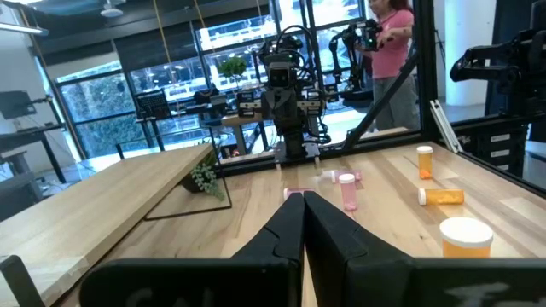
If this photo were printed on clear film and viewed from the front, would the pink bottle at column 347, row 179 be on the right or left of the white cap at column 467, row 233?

Left

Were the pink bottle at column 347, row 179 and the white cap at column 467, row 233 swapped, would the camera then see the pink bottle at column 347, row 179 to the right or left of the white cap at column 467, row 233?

Right

